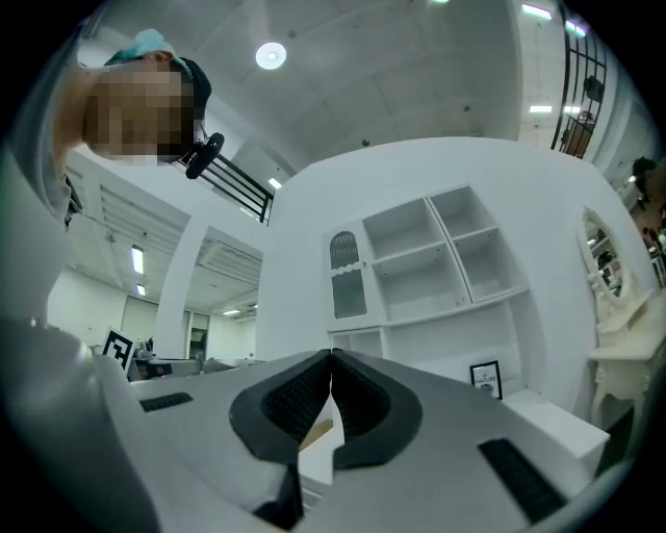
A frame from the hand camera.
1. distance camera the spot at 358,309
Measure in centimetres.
The spot at 358,309 appears at a camera distance of 75.5 cm.
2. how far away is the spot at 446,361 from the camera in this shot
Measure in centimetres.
Seen from the camera, the spot at 446,361 lies at a depth of 65.7 cm.
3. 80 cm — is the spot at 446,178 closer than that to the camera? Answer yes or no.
no
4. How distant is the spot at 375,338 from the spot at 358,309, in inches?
The vector from the spot at 358,309 to the spot at 375,338 has a length of 10.6 in.
